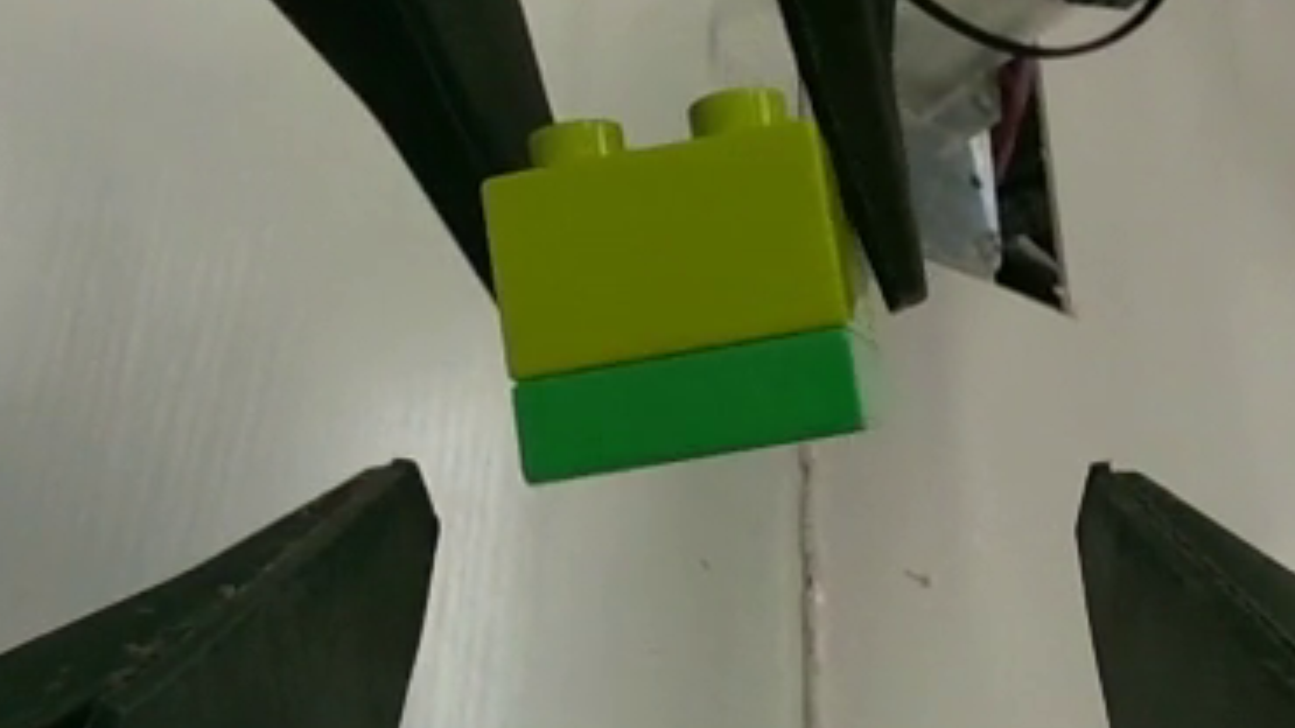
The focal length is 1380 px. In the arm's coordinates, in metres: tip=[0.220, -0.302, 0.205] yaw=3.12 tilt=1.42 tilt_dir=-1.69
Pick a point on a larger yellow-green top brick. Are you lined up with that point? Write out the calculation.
Larger yellow-green top brick: at (701, 243)
Spot straight below the gripper: (748, 504)
Gap right in the image ≈ -0.022 m
Gap up in the image ≈ 0.012 m
Image right, in the arm's axes = (cos(yaw), sin(yaw)) = (cos(3.12), sin(3.12)) = (-1.000, 0.022)
Image up, in the arm's axes = (-sin(yaw), cos(yaw)) = (-0.022, -1.000)
Move = gap right · image right + gap up · image up = -0.022 · (-1.000, 0.022) + 0.012 · (-0.022, -1.000) = (0.022, -0.012) m
New position = tip + move = (0.220, -0.302) + (0.022, -0.012) = (0.242, -0.314) m
Distance to move = √(0.022² + (-0.012)²) = 0.025 m
Lined up (within 0.02 m)? 0.025 ≥ 0.02, so no
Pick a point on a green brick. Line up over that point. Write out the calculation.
Green brick: at (792, 386)
Spot straight below the gripper: (748, 504)
Gap right in the image ≈ -0.012 m, ignoring height (the point only appears right of the landing spot because of the viewpoint)
Gap up in the image ≈ -0.001 m
Image right, in the arm's axes = (cos(yaw), sin(yaw)) = (cos(3.12), sin(3.12)) = (-1.000, 0.022)
Image up, in the arm's axes = (-sin(yaw), cos(yaw)) = (-0.022, -1.000)
Move = gap right · image right + gap up · image up = -0.012 · (-1.000, 0.022) + (-0.001) · (-0.022, -1.000) = (0.012, 0.001) m
New position = tip + move = (0.220, -0.302) + (0.012, 0.001) = (0.232, -0.301) m
Distance to move = √(0.012² + 0.001²) = 0.012 m
Lined up already (within 0.02 m)? 0.012 < 0.02, so yes
